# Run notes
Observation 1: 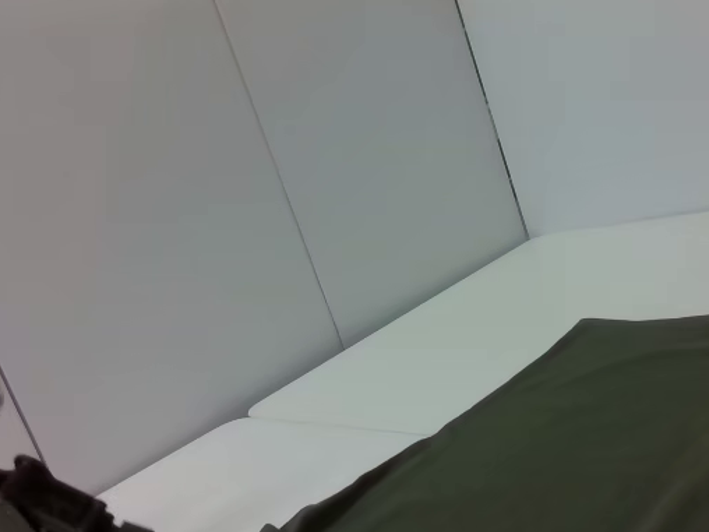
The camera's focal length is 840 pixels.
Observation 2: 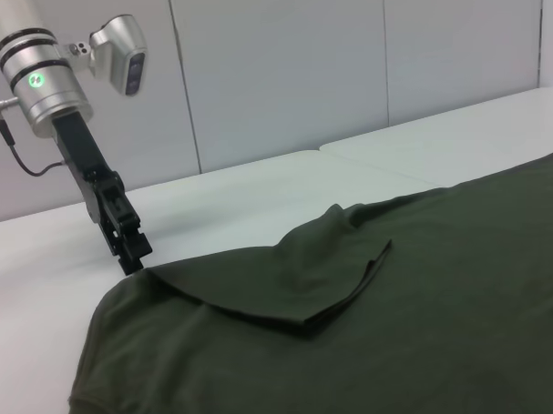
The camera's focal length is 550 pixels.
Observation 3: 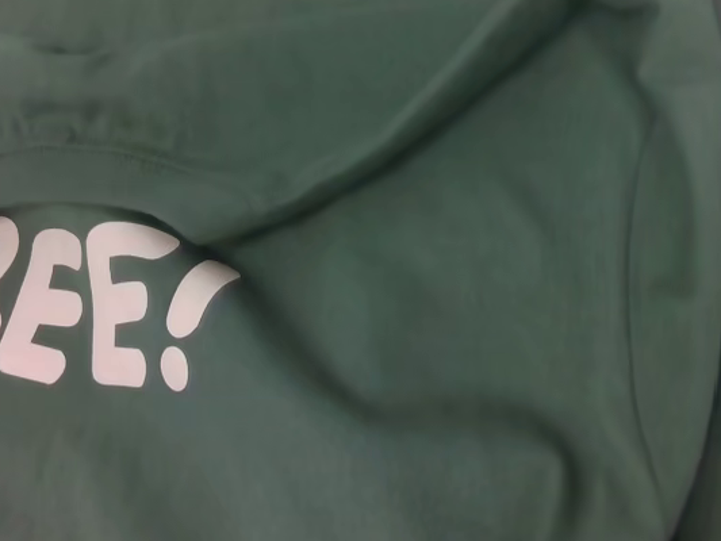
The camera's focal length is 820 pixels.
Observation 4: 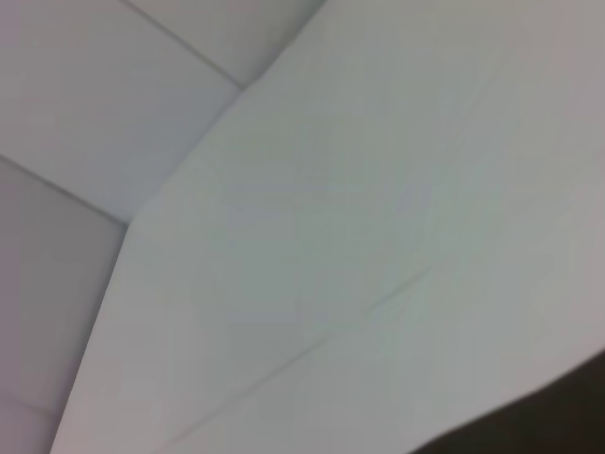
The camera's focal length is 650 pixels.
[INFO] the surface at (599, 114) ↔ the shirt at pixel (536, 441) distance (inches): 7.3
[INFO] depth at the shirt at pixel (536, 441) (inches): 11.6
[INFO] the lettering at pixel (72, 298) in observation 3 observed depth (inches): 11.7
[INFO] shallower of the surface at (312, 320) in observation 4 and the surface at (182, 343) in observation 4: surface at (312, 320) in observation 4
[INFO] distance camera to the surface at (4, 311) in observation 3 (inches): 12.1
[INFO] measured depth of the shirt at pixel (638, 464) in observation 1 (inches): 21.6
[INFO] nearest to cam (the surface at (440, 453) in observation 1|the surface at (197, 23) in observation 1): surface at (440, 453) in observation 1
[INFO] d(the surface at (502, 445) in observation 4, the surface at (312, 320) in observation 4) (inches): 9.1
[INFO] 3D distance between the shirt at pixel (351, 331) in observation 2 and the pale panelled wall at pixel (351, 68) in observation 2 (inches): 27.6
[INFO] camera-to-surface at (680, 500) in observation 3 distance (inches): 8.0
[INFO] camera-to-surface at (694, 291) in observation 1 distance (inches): 33.0
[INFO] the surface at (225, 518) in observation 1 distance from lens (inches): 28.4
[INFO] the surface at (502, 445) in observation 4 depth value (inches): 12.1
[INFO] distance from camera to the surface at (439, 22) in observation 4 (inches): 23.5
